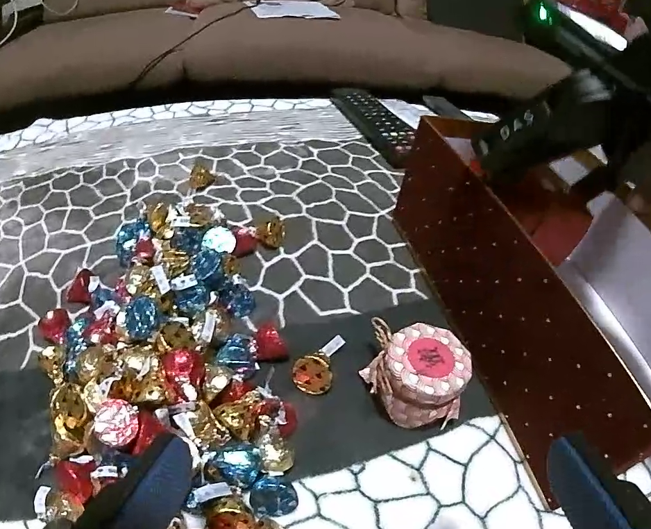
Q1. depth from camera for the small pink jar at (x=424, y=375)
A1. 0.195 metres

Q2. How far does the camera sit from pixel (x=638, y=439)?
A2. 0.126 metres

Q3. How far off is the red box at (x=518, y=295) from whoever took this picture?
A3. 0.199 metres

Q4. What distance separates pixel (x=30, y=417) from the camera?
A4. 0.187 metres

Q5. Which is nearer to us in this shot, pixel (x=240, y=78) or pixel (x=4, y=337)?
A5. pixel (x=4, y=337)

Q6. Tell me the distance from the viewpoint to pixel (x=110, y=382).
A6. 0.169 metres

